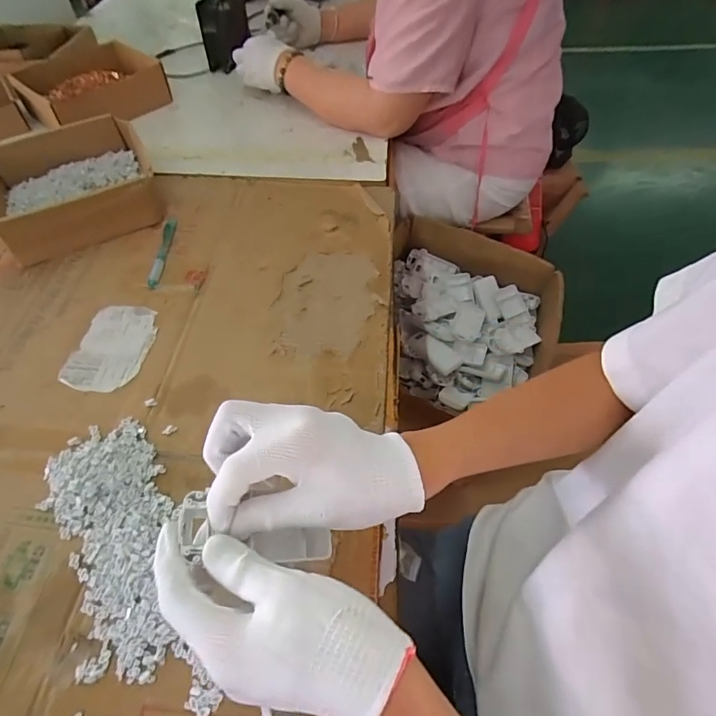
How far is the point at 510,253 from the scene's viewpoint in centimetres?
79.5

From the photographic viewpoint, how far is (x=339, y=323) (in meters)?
0.52

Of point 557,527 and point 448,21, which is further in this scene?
point 448,21

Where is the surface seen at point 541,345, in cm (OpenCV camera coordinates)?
(29.6, -2.1, 75.3)

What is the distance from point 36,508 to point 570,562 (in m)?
0.44

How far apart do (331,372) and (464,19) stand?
1.726 feet

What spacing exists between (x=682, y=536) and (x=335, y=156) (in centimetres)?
63.7

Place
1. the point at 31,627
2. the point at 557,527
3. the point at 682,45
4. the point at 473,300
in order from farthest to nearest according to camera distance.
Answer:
1. the point at 682,45
2. the point at 473,300
3. the point at 557,527
4. the point at 31,627

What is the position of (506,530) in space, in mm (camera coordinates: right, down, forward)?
(149, 174, 471)

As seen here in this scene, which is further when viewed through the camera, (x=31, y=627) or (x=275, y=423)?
(x=31, y=627)

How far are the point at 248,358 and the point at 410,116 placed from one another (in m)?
0.48

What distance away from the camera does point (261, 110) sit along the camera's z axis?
773 millimetres

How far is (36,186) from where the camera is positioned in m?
0.63

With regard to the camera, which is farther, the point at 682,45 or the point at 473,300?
the point at 682,45

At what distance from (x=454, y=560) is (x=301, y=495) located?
0.31 meters

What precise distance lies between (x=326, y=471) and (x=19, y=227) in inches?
20.41

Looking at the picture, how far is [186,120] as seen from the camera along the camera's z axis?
76.6 centimetres

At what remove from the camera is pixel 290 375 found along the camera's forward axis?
0.47 m

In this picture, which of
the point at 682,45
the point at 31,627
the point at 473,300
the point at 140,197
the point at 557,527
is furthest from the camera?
the point at 682,45

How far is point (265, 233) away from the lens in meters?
0.60

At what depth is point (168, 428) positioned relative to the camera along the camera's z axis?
42.9cm

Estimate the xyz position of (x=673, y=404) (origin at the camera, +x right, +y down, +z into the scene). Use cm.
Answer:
(20.9, 3.1, 31.3)

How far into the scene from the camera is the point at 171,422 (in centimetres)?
43.6
